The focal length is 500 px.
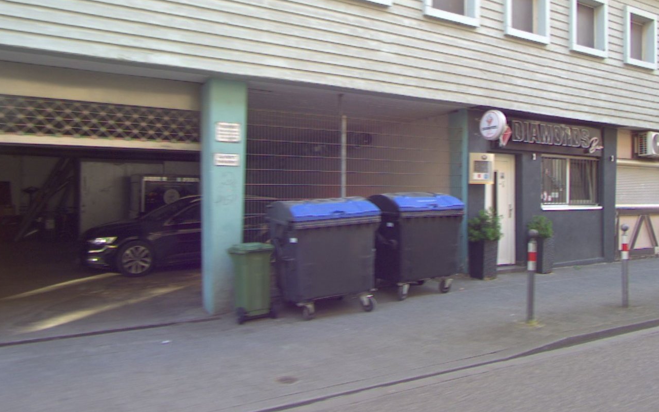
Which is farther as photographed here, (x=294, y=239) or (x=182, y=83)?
(x=182, y=83)

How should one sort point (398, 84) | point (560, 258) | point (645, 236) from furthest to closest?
point (645, 236)
point (560, 258)
point (398, 84)

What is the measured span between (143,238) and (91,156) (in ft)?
22.8

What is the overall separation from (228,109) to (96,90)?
5.44 feet

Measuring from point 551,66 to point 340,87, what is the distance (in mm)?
4780

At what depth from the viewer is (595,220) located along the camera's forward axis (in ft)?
36.6

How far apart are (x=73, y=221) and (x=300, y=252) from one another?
12.1 meters

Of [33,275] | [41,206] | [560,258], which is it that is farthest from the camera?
[41,206]

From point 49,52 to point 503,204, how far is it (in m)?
7.97

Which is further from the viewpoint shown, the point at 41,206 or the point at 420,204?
the point at 41,206

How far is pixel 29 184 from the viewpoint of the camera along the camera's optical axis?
15771 mm

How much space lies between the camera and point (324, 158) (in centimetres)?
1379

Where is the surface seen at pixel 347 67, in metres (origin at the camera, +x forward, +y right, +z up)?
(7.29, 0.27, 1.94)

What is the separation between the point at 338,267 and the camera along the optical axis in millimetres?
6414

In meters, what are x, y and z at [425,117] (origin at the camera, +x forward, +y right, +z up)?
(10.08, 1.93, 1.72)

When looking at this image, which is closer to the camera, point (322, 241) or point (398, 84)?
point (322, 241)

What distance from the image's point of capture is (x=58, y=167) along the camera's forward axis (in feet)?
53.5

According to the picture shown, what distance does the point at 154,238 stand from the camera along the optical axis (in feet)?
32.2

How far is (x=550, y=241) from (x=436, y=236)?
4126 millimetres

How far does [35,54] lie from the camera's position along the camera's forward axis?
5.83 meters

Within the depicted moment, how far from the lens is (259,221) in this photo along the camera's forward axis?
7084mm

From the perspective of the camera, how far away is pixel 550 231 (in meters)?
10.2

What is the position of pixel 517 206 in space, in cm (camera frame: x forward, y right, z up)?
(990, 369, 1)
